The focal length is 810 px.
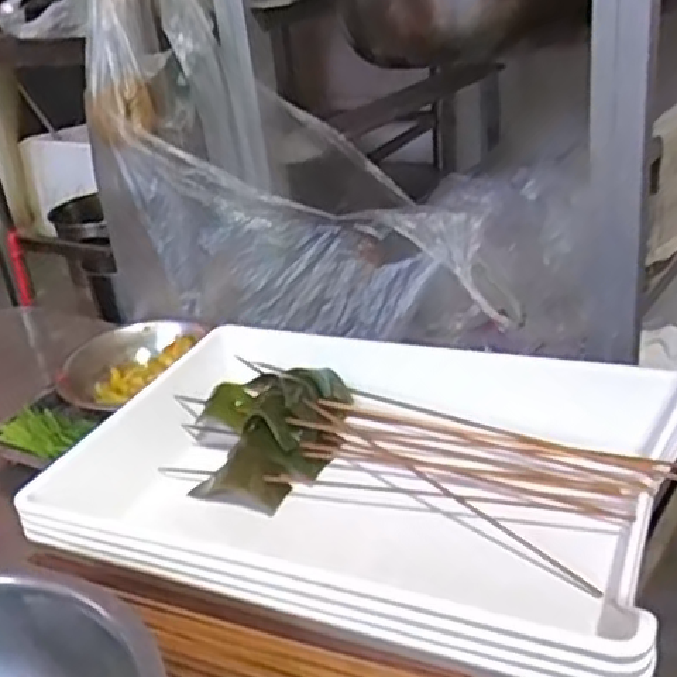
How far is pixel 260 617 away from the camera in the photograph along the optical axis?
1.691 ft

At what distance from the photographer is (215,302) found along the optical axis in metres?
0.889

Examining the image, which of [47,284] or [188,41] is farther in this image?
[47,284]

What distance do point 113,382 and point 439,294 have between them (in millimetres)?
367

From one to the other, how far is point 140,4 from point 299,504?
56.3 centimetres

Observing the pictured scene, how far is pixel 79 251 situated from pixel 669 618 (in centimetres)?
100.4

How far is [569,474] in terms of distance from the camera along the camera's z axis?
542 millimetres

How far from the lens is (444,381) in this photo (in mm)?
654

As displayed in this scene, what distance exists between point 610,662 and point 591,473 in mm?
176

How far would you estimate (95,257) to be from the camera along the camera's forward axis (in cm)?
110.5

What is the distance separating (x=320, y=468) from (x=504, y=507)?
14.5 centimetres

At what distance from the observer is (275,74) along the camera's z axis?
1.621 meters

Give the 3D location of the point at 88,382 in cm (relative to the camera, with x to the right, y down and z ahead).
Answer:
(-23.6, 4.2, 77.0)

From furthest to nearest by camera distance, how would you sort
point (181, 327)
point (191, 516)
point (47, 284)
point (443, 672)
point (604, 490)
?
point (47, 284) → point (181, 327) → point (191, 516) → point (604, 490) → point (443, 672)

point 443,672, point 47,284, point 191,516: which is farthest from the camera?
point 47,284

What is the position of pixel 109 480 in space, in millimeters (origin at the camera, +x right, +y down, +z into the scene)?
(-172, 106, 610)

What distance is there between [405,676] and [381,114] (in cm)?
123.5

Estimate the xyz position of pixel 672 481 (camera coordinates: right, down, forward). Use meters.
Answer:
(0.213, 0.092, 0.519)

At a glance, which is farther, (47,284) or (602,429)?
(47,284)

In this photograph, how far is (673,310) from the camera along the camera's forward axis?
99.4 cm

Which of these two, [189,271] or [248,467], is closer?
[248,467]

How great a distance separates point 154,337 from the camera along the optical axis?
0.826 metres

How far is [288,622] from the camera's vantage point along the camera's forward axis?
506 mm
